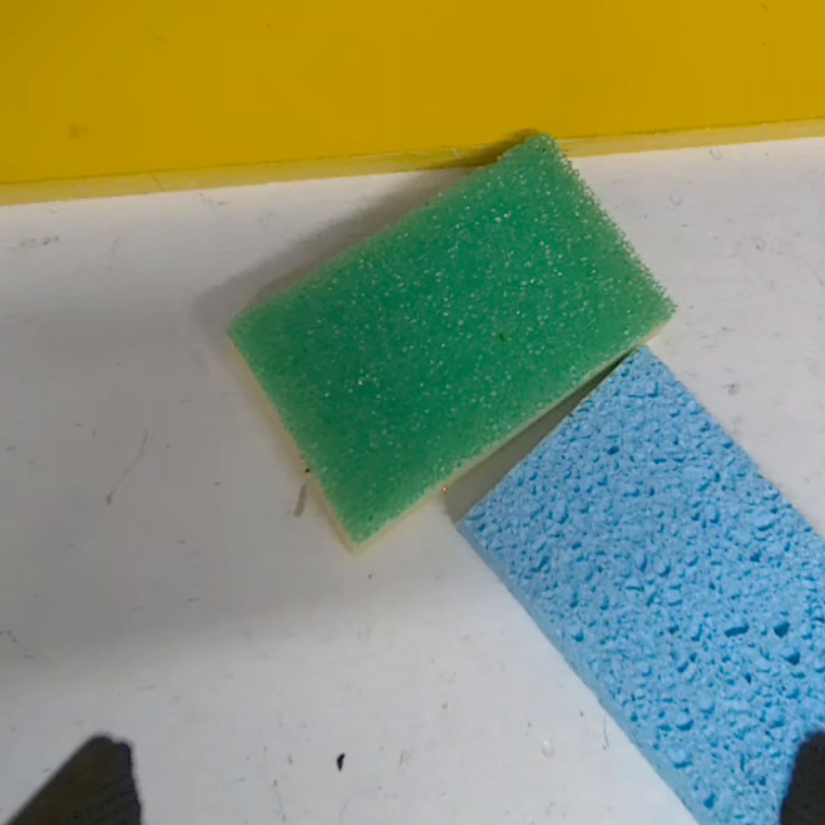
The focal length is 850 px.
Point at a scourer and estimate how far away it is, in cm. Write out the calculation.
Position in the image: (730, 640)
Opposite edges: (613, 716), (815, 534)
Span in the image = √((815 − 613)² + (716 − 534)²) = 272 px
Actual span ≈ 7.6 cm
Distance = focal length × actual span / span in the image = 850 × 7.6 / 272 = 23.8 cm
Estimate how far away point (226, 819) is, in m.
0.210
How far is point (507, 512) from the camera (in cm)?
23.1
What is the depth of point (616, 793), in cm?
22.5
